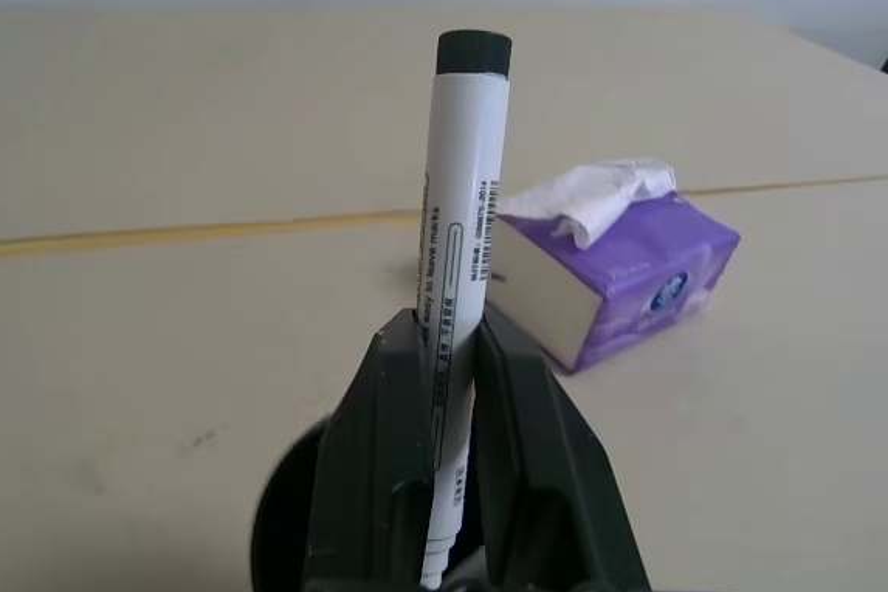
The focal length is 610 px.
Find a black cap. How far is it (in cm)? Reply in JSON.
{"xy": [465, 50], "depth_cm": 11.1}
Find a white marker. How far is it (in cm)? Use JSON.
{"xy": [470, 104], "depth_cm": 11.1}
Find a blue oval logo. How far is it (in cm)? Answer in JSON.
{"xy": [673, 289], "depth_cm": 33.1}
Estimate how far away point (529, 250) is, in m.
0.33
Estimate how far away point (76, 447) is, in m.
0.28
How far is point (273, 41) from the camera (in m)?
0.73
